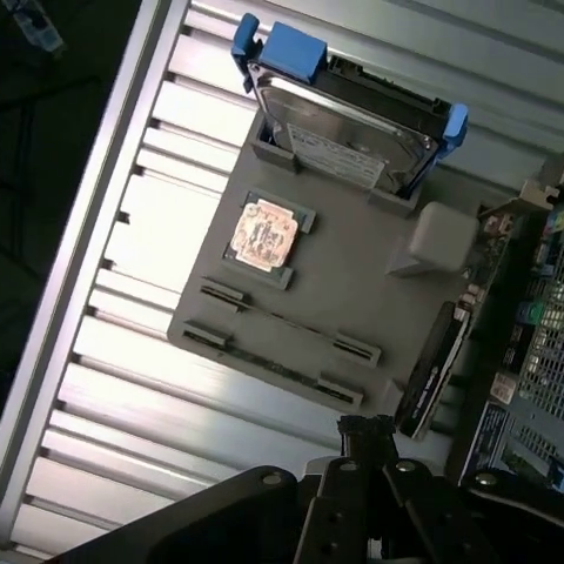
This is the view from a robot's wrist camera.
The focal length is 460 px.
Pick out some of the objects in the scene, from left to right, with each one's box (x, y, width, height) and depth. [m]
gray plastic block: [183, 320, 47, 28]; 0.340 m
gray plastic block: [201, 277, 43, 36]; 0.336 m
gray plastic block: [222, 253, 72, 37]; 0.353 m
hard drive: [231, 14, 237, 185]; 0.233 m
gray plastic block: [242, 188, 74, 46]; 0.354 m
gray plastic block: [248, 113, 54, 60]; 0.337 m
gray plastic block: [318, 372, 46, 40]; 0.344 m
gray plastic block: [334, 333, 48, 35]; 0.347 m
gray plastic block: [368, 187, 54, 30]; 0.338 m
gray plastic block: [387, 202, 91, 75]; 0.230 m

